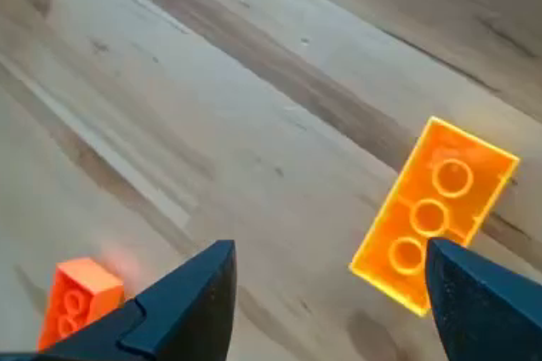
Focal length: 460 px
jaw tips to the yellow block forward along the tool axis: 52 mm.
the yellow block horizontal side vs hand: Right.
